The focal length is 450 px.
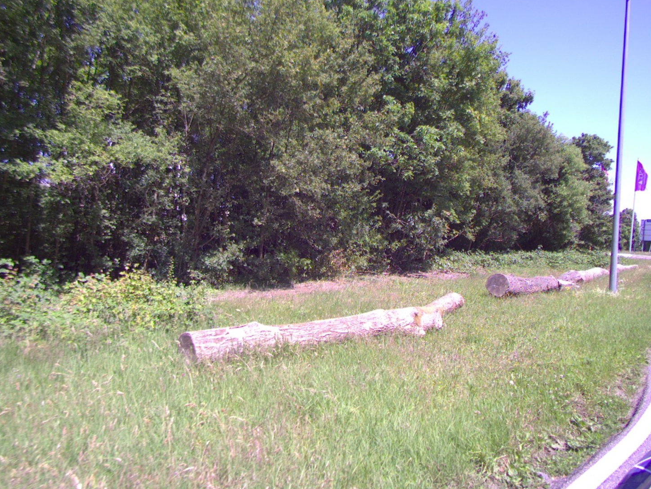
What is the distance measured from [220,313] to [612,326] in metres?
6.13

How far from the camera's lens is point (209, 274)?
430 inches

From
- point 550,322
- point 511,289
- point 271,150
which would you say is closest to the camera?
point 550,322

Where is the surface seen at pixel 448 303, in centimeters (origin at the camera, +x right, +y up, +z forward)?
(221, -102, 831)

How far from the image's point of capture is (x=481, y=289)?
11776 millimetres

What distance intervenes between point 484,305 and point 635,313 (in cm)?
256

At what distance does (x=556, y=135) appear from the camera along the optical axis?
78.5ft

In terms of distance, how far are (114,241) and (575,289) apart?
12.6m

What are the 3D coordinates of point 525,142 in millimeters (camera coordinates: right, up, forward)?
(9993, 4926, 23396)

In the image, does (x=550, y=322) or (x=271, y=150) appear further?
(x=271, y=150)

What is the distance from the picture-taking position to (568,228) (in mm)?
27189

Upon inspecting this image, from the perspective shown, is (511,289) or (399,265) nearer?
(511,289)

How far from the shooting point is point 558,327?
7.37m

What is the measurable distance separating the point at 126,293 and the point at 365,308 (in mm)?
4100

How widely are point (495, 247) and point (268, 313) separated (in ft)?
75.3

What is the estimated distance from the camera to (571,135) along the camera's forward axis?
89.4 feet

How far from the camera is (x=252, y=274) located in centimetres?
1127

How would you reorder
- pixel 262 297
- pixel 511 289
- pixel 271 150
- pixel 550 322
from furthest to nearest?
pixel 271 150
pixel 511 289
pixel 262 297
pixel 550 322

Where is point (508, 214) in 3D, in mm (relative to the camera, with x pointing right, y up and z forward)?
(9530, 1523, 24337)

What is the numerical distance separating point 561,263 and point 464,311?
56.9 feet

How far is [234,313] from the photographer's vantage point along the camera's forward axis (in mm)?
6867

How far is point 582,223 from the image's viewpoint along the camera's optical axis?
28.3m
